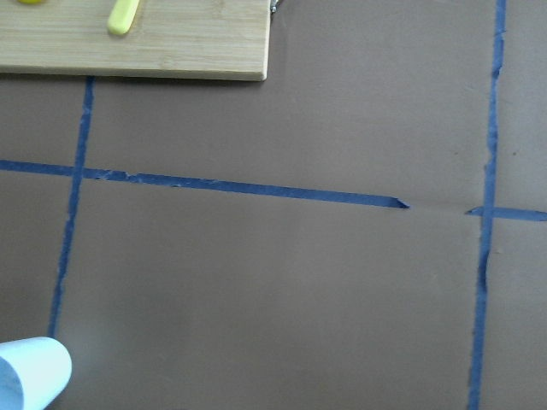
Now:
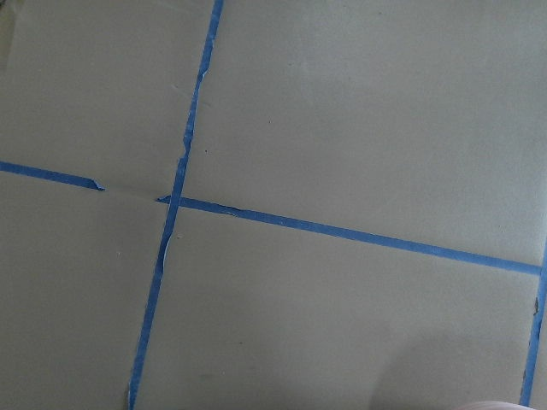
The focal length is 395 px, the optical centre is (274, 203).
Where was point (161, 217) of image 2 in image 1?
[475, 231]
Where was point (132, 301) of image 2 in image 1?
[457, 329]
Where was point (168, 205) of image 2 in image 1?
[481, 217]
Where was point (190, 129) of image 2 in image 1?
[493, 131]
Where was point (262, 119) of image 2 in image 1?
out of view
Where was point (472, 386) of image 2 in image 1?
out of view
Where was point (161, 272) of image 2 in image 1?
[484, 293]
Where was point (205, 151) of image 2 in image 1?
[513, 154]
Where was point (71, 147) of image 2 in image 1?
[365, 164]
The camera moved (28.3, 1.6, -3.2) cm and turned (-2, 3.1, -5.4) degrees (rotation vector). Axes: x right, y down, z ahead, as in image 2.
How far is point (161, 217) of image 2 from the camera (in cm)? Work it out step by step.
In image 1: (475, 231)
Lens distortion: small
Without the rotation = (475, 231) rotated by (2, -3.1, 5.4) degrees = (446, 234)
Shift in x = 446 - 161 = 285 px
Pixels from centre = 446 - 274 = 172 px
Depth = (focal length × move right - pixels from centre × move ahead) / shift = (395 × 28.3 - 172 × (-3.2)) / 285 = (11178.5 - (-550.4)) / 285 = 11728.9 / 285 = 41.2 cm
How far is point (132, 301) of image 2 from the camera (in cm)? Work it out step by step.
In image 1: (457, 329)
Lens distortion: small
Without the rotation = (457, 329) rotated by (2, -3.1, 5.4) degrees = (418, 326)
Shift in x = 418 - 132 = 286 px
Pixels from centre = 418 - 274 = 144 px
Depth = (focal length × move right - pixels from centre × move ahead) / shift = (395 × 28.3 - 144 × (-3.2)) / 286 = (11178.5 - (-460.8)) / 286 = 11639.3 / 286 = 40.7 cm
